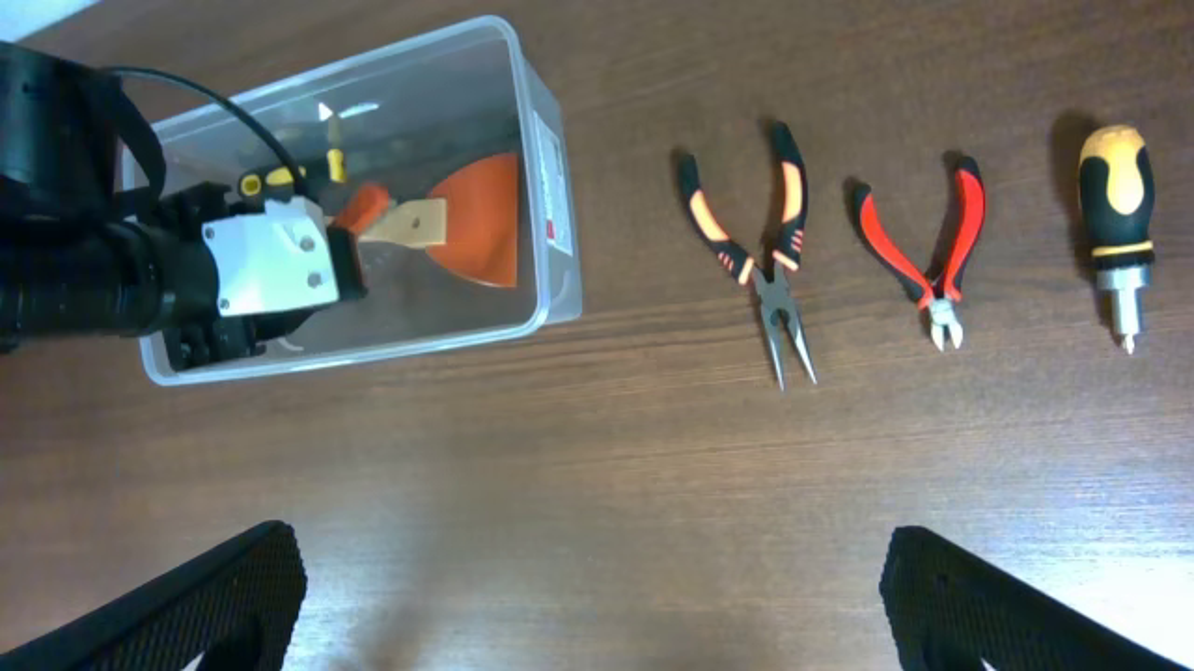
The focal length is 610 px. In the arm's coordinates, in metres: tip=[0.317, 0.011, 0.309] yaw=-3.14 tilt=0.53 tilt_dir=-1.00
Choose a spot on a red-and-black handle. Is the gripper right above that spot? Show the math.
Red-and-black handle: at (735, 260)
Where the gripper would land: (738, 393)
Error right in the picture ~ -0.002 m
Error up in the picture ~ 0.086 m
Picture right, in the arm's axes = (cos(yaw), sin(yaw)) = (cos(-3.14), sin(-3.14)) = (-1.000, -0.002)
Picture up, in the arm's axes = (-sin(yaw), cos(yaw)) = (0.002, -1.000)
Move = error right * picture right + error up * picture up = -0.002 * (-1.000, -0.002) + 0.086 * (0.002, -1.000) = (0.002, -0.086) m
New position = tip + move = (0.317, 0.011) + (0.002, -0.086) = (0.319, -0.075) m
Length of the move = sqrt(0.002**2 + (-0.086)**2) = 0.086 m
Lined up (within 0.02 m)? 0.086 >= 0.02, so no
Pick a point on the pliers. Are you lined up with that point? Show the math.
Pliers: at (777, 304)
Where the gripper would land: (738, 393)
Error right in the picture ~ 0.023 m
Error up in the picture ~ 0.058 m
Picture right, in the arm's axes = (cos(yaw), sin(yaw)) = (cos(-3.14), sin(-3.14)) = (-1.000, -0.002)
Picture up, in the arm's axes = (-sin(yaw), cos(yaw)) = (0.002, -1.000)
Move = error right * picture right + error up * picture up = 0.023 * (-1.000, -0.002) + 0.058 * (0.002, -1.000) = (-0.023, -0.058) m
New position = tip + move = (0.317, 0.011) + (-0.023, -0.058) = (0.294, -0.047) m
Length of the move = sqrt((-0.023)**2 + (-0.058)**2) = 0.062 m
Lined up (within 0.02 m)? 0.062 >= 0.02, so no
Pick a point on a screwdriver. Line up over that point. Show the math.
Screwdriver: at (1116, 194)
Where the gripper would land: (738, 393)
Error right in the picture ~ 0.193 m
Error up in the picture ~ 0.113 m
Picture right, in the arm's axes = (cos(yaw), sin(yaw)) = (cos(-3.14), sin(-3.14)) = (-1.000, -0.002)
Picture up, in the arm's axes = (-sin(yaw), cos(yaw)) = (0.002, -1.000)
Move = error right * picture right + error up * picture up = 0.193 * (-1.000, -0.002) + 0.113 * (0.002, -1.000) = (-0.193, -0.113) m
New position = tip + move = (0.317, 0.011) + (-0.193, -0.113) = (0.124, -0.102) m
Length of the move = sqrt((-0.193)**2 + (-0.113)**2) = 0.224 m
Lined up before the move (within 0.02 m)? 0.224 >= 0.02, so no
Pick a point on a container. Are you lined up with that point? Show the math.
Container: at (437, 101)
Where the gripper would land: (738, 393)
Error right in the picture ~ -0.203 m
Error up in the picture ~ 0.200 m
Picture right, in the arm's axes = (cos(yaw), sin(yaw)) = (cos(-3.14), sin(-3.14)) = (-1.000, -0.002)
Picture up, in the arm's axes = (-sin(yaw), cos(yaw)) = (0.002, -1.000)
Move = error right * picture right + error up * picture up = -0.203 * (-1.000, -0.002) + 0.200 * (0.002, -1.000) = (0.203, -0.200) m
New position = tip + move = (0.317, 0.011) + (0.203, -0.200) = (0.520, -0.189) m
Length of the move = sqrt(0.203**2 + (-0.200)**2) = 0.285 m
Lined up (within 0.02 m)? 0.285 >= 0.02, so no
